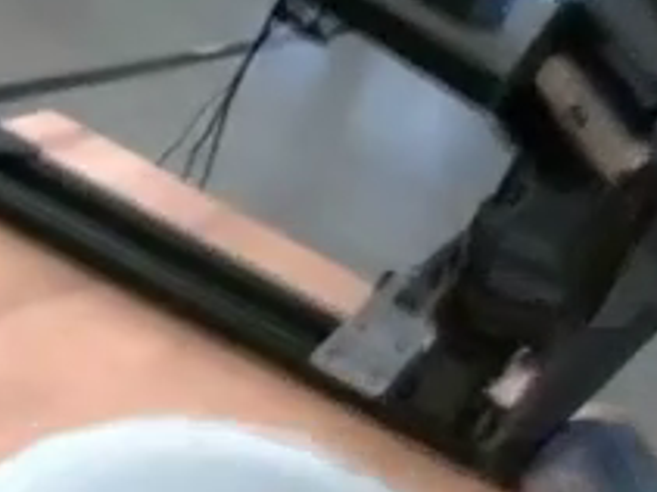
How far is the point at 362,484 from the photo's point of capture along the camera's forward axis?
0.226 metres

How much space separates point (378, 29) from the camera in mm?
1143

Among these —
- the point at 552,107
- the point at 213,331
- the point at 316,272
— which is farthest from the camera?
the point at 316,272

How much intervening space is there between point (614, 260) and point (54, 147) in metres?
0.645

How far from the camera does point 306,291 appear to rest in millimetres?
747

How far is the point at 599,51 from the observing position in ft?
0.784

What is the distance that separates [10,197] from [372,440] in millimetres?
271

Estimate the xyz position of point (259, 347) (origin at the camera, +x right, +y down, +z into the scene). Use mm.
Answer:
(-40, 64, 660)

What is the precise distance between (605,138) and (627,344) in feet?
0.187

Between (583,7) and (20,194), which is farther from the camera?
(20,194)

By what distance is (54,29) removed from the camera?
140.69 inches

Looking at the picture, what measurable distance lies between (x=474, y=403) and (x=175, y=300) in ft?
0.645

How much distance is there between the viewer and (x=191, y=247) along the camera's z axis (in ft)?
2.370

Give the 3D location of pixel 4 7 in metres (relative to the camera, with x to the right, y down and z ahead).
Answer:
(-0.959, -0.725, 3.568)

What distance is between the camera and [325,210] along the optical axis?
2983mm

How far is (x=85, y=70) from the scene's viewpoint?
3.380 metres

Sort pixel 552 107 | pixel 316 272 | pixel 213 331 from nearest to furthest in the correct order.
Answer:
pixel 552 107 < pixel 213 331 < pixel 316 272

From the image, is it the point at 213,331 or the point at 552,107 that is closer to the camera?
the point at 552,107

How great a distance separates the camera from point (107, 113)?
313.0 centimetres

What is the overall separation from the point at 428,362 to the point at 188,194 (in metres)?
0.272

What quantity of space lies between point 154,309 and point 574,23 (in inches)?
18.68

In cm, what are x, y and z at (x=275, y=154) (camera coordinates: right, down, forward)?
(-14.1, -27.4, 325.1)
